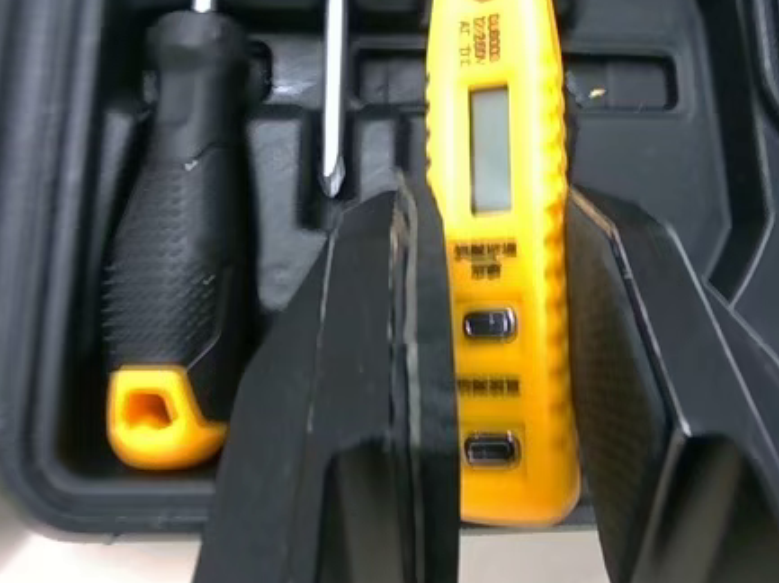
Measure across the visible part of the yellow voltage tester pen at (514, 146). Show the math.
True size ≈ 1.9 cm
Endpoints: (425, 150), (567, 145)
Size in the image = √((567 - 425)² + (150 - 145)²) = 142 px
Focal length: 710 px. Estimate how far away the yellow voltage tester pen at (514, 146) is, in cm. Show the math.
Depth = focal length · true size / size in the image = 710 · 1.9 / 142 = 9.5 cm
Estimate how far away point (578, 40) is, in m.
0.158
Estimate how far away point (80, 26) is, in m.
0.140
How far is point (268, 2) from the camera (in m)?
0.151
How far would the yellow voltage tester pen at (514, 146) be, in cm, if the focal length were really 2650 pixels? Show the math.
Depth = focal length · true size / size in the image = 2650 · 1.9 / 142 = 35.5 cm
